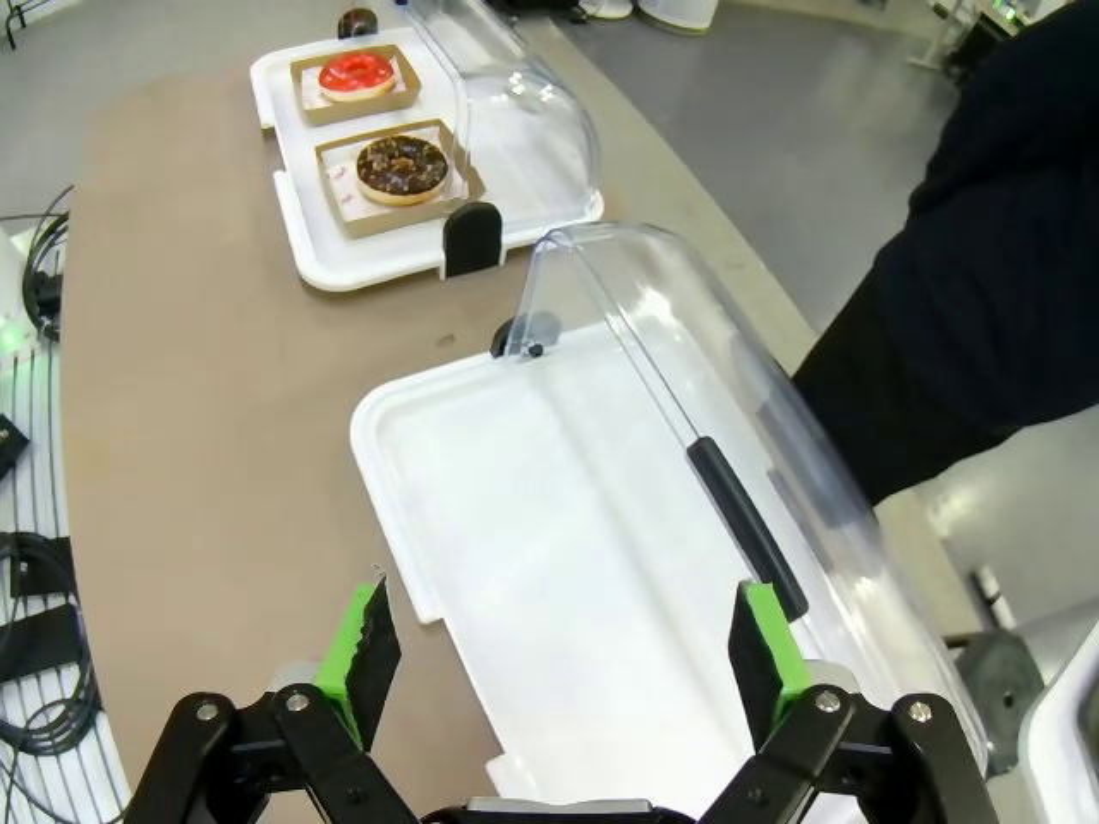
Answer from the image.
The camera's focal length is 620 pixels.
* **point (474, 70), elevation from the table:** 18.2 cm
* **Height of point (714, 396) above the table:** 18.6 cm
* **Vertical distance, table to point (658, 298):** 18.3 cm
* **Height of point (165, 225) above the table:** 0.0 cm
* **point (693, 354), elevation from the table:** 18.5 cm
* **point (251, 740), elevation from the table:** 32.9 cm
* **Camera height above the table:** 43.9 cm
